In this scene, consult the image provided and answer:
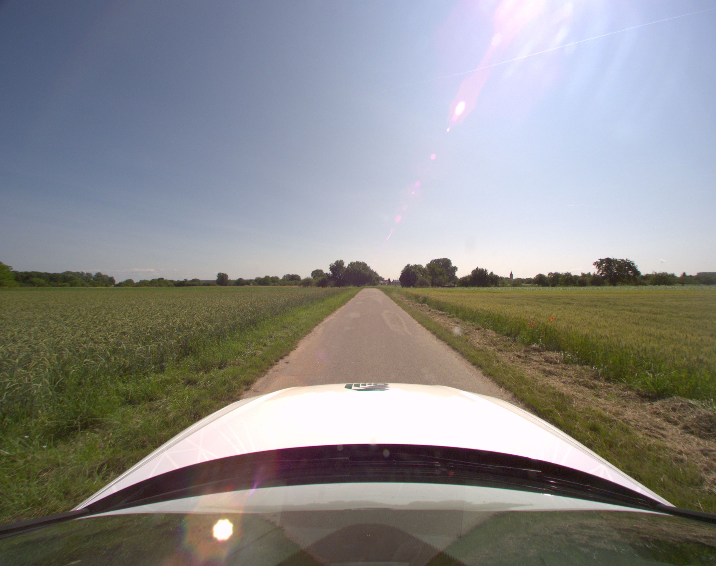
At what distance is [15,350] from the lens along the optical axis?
3529mm

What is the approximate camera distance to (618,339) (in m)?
4.49

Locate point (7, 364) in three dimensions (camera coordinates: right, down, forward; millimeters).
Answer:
(-4152, 961, 3127)

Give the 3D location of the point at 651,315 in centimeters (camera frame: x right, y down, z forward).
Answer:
(1032, 120, 959)

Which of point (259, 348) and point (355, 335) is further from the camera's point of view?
point (355, 335)

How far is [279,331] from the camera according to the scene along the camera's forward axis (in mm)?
8314

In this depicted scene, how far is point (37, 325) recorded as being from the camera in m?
6.15

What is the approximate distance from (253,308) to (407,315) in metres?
6.81

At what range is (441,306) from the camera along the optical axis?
13902 millimetres

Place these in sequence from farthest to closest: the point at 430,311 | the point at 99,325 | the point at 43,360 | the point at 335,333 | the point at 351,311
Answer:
1. the point at 351,311
2. the point at 430,311
3. the point at 335,333
4. the point at 99,325
5. the point at 43,360

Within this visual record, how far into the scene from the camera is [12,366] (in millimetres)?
3149

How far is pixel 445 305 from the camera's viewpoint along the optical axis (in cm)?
1347

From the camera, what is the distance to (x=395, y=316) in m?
12.2

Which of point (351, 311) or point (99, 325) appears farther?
point (351, 311)

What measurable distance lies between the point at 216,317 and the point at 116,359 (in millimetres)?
3632

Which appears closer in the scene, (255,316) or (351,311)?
(255,316)

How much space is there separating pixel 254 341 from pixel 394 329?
14.3 feet

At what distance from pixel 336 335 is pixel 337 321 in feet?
9.98

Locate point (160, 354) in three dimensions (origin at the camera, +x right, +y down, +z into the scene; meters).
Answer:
(-3.64, 1.30, 4.82)

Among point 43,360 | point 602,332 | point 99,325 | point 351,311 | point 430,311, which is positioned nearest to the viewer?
point 43,360

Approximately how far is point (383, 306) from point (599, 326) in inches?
449

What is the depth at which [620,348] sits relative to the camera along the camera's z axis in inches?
168

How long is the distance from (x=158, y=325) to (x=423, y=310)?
10669 mm
